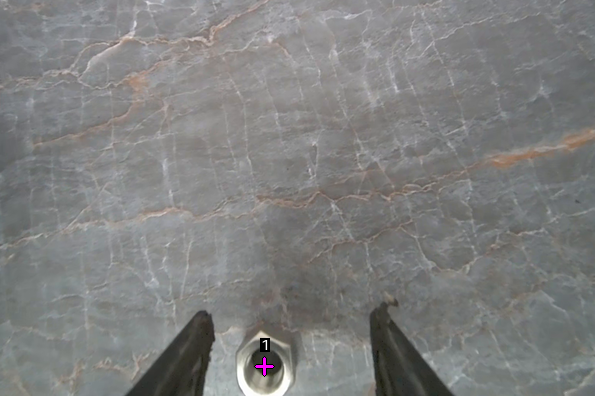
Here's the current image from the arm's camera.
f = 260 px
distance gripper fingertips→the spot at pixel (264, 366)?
40 mm
